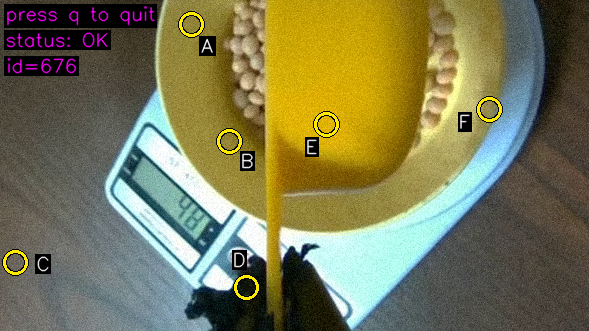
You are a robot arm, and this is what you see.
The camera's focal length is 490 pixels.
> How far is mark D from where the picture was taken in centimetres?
Depth: 8.9 centimeters.
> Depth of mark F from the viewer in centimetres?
Roughly 14.4 centimeters from the viewpoint.
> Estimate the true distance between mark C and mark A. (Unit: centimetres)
Approximately 24.6 centimeters.
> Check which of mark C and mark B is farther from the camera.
Looks like mark C.
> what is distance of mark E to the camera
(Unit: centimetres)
Roughly 9.0 centimeters from the viewpoint.
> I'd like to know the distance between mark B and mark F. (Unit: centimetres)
Roughly 9.7 centimeters in a straight line.
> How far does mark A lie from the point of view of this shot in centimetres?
The depth is 18.4 centimeters.
